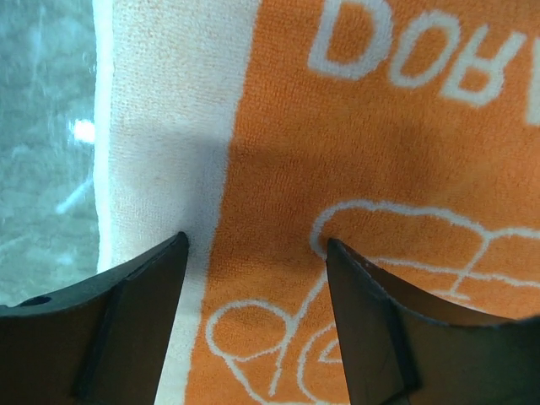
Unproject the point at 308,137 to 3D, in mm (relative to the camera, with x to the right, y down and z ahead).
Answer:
(15, -26, 128)

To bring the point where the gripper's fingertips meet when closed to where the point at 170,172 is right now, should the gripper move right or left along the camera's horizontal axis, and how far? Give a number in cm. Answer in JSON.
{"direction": "left", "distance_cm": 3.3}

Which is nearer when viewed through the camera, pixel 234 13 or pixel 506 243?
pixel 234 13

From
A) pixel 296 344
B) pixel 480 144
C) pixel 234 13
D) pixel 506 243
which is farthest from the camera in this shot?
pixel 296 344

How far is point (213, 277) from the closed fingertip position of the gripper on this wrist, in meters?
0.028

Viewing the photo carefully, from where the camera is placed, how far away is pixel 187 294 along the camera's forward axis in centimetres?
16.3

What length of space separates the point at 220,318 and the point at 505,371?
0.477ft

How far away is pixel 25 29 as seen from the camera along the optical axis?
10.9 cm

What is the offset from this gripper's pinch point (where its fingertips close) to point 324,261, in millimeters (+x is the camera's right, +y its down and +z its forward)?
(32, 9, 7)

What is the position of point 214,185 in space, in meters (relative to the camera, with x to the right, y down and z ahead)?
(-0.022, -0.008, 0.136)

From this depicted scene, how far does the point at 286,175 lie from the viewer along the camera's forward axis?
5.33 inches

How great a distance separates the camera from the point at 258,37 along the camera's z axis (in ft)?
0.364

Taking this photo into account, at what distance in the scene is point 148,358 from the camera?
10.6cm

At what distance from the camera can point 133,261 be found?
0.109m

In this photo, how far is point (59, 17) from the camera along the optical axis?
0.107m

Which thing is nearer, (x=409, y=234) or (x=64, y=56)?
(x=64, y=56)

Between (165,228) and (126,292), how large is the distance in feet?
0.188

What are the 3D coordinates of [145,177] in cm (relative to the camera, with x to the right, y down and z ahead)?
(-5.0, -1.1, 13.3)

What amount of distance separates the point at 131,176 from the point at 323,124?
79 millimetres

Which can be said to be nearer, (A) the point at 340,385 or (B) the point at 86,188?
(B) the point at 86,188

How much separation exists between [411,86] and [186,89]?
0.082 metres

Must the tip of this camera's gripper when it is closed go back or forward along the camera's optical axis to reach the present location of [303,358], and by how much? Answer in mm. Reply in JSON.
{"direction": "forward", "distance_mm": 39}

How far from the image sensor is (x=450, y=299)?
17.2cm

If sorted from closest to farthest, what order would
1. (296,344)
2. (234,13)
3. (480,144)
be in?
1. (234,13)
2. (480,144)
3. (296,344)

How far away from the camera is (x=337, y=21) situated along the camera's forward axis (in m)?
0.109

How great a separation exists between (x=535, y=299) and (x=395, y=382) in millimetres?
155

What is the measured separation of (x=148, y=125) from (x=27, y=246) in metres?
0.086
